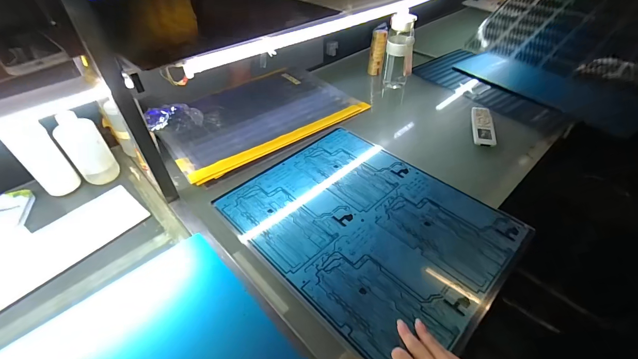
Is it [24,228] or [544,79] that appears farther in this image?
[544,79]

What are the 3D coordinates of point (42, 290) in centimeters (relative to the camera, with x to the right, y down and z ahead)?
(-48.2, 19.4, 54.2)

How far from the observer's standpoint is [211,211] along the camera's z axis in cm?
66.6

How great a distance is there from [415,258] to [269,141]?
0.476m

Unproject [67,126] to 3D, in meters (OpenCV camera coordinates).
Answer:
(-0.518, -0.109, 0.642)

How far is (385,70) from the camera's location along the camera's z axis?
3.442ft

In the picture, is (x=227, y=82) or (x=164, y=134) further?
(x=227, y=82)

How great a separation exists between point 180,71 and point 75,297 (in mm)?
432

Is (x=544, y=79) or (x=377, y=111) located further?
(x=377, y=111)

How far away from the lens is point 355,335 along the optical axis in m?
0.477

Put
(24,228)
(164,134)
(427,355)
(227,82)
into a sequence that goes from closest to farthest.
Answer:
(427,355), (24,228), (164,134), (227,82)

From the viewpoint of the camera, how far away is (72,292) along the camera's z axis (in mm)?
536

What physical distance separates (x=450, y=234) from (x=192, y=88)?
155.8 cm

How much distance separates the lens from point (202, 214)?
661 millimetres

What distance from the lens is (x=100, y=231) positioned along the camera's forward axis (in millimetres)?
630

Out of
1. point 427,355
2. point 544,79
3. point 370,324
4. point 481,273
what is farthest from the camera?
point 544,79

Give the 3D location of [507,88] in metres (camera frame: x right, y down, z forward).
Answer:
(0.588, -0.284, 0.971)

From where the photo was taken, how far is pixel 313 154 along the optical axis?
0.797 metres

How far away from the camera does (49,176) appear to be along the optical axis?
2.201 feet

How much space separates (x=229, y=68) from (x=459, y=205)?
1447 millimetres

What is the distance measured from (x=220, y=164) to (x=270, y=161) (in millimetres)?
123

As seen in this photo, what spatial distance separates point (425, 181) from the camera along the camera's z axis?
0.726 meters

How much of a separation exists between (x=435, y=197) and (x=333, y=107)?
0.438 m
